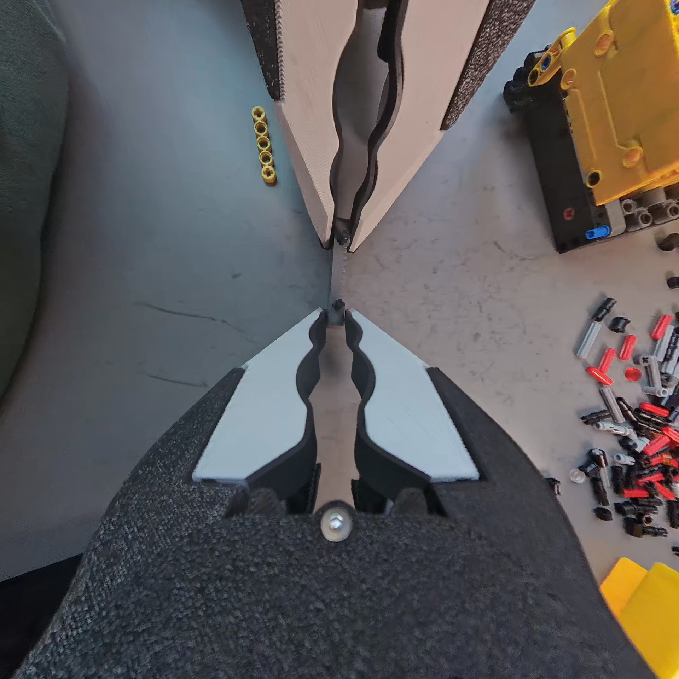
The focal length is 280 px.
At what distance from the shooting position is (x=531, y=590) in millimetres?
44

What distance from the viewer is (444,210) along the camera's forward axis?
0.169 metres

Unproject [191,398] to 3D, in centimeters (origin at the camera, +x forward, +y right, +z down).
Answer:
(15.7, -8.2, 3.2)

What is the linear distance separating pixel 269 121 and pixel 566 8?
194mm

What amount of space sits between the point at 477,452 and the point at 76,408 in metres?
0.193

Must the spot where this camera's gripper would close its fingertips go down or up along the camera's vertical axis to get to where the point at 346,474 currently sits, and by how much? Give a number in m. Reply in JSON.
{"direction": "down", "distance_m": 0.092}

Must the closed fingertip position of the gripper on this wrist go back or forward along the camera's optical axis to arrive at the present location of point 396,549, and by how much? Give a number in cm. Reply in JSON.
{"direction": "back", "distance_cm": 10.4}

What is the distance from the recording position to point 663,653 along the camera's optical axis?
0.130 metres

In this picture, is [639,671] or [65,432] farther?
[65,432]

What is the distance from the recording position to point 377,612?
0.136 ft

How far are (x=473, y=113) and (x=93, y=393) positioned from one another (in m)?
0.268

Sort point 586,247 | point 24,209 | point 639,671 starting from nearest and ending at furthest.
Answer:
1. point 639,671
2. point 24,209
3. point 586,247

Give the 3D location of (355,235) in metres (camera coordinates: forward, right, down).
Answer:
(0.141, 0.008, -0.051)

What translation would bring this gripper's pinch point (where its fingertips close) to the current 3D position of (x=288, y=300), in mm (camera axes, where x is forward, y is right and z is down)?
(9, -29, -8)

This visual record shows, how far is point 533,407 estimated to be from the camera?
0.571 ft

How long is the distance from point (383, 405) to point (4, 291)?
6.88 inches

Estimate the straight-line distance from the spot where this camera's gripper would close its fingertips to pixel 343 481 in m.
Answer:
0.097

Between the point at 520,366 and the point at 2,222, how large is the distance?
0.872ft

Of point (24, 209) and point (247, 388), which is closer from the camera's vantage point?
point (247, 388)

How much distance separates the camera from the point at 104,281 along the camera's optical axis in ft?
0.502

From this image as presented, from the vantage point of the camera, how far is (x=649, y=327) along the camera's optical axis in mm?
180

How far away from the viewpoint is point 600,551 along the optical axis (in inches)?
6.98

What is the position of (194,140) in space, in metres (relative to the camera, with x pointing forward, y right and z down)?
(0.156, -0.079, -0.109)

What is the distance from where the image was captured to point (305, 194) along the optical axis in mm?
129

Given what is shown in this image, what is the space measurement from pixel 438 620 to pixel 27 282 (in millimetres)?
201

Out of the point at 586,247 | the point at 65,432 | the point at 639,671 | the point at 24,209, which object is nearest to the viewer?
the point at 639,671

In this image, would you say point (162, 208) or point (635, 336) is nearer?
point (162, 208)
